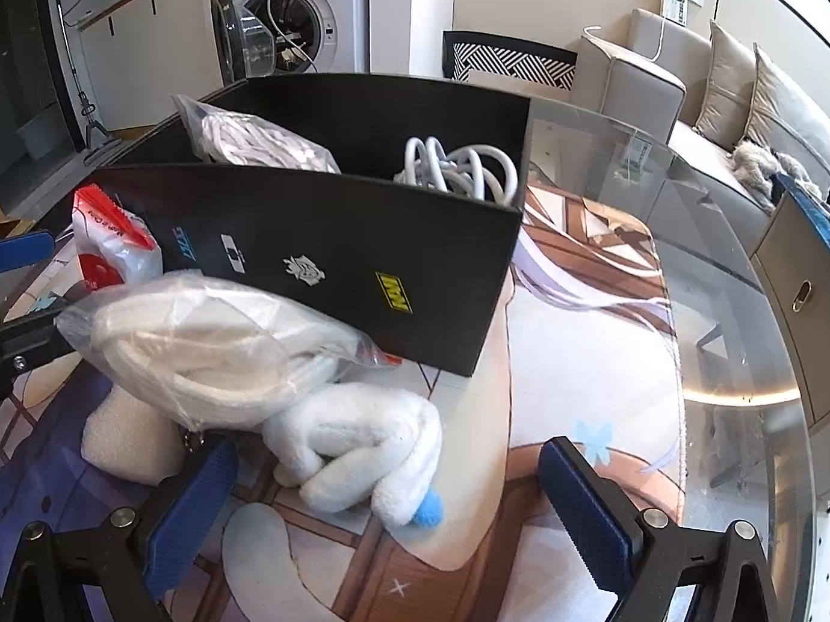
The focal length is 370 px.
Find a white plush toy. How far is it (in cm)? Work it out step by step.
Location: (378, 435)
Edges: (276, 455), (439, 454)
Size in pixels = sqrt((439 - 276)^2 + (455 - 454)^2) = 163 px
True size ≈ 4.5 cm
Depth = focal length * true size / size in pixels = 370 * 4.5 / 163 = 10.2 cm
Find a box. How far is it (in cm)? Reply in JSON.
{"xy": [405, 264], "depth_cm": 10.5}
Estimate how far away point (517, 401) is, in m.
0.131
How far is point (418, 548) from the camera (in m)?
0.101
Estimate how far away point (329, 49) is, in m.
0.851
